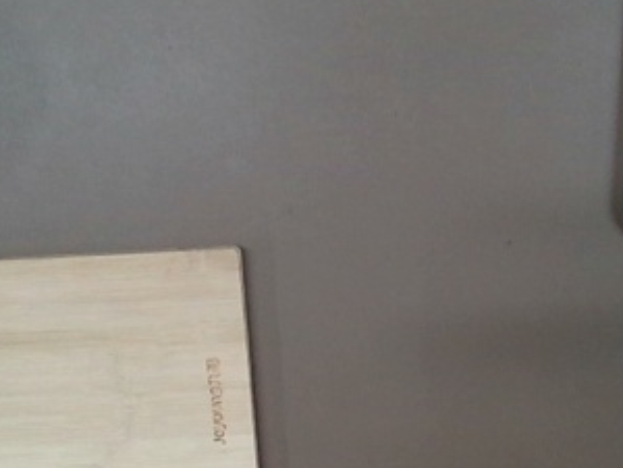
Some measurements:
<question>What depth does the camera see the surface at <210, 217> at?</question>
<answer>I'd estimate 616 millimeters.</answer>
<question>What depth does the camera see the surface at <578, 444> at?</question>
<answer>I'd estimate 625 millimeters.</answer>
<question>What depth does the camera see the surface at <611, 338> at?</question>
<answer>I'd estimate 612 millimeters.</answer>
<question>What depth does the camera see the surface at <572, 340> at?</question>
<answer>I'd estimate 614 millimeters.</answer>
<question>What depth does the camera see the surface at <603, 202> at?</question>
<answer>I'd estimate 599 millimeters.</answer>
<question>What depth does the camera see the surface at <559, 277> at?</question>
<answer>I'd estimate 608 millimeters.</answer>
